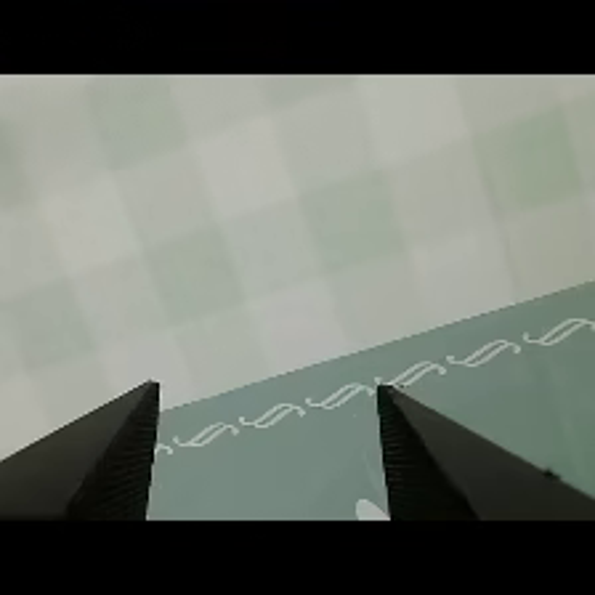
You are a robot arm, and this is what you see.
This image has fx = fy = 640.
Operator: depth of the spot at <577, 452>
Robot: 11.7 in.
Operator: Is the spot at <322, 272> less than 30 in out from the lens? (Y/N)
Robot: Y.
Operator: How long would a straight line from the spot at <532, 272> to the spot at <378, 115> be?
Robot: 3.8 in.
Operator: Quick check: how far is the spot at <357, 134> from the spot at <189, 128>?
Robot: 2.9 in.
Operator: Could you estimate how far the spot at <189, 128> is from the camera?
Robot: 11.2 in.
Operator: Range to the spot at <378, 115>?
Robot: 10.8 in.
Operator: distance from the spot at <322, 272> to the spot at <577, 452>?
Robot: 5.7 in.
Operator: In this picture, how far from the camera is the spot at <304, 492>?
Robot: 12.4 in.
